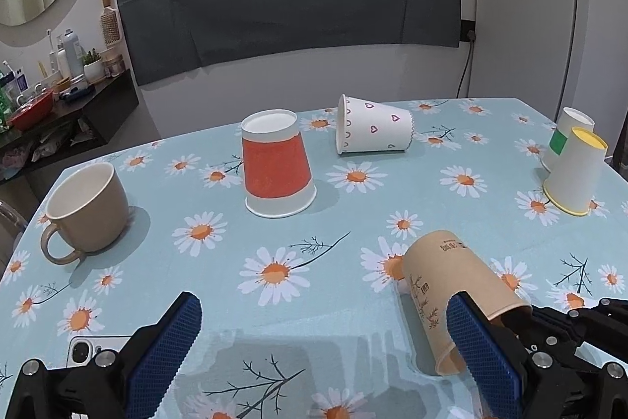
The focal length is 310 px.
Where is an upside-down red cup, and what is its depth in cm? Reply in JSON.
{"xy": [275, 171], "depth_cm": 28.0}
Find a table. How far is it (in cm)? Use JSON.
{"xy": [349, 208], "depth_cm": 31.4}
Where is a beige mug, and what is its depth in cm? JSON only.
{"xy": [86, 210], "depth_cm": 23.4}
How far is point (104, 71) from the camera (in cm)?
72.8
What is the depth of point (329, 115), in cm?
49.1
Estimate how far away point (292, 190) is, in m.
0.30
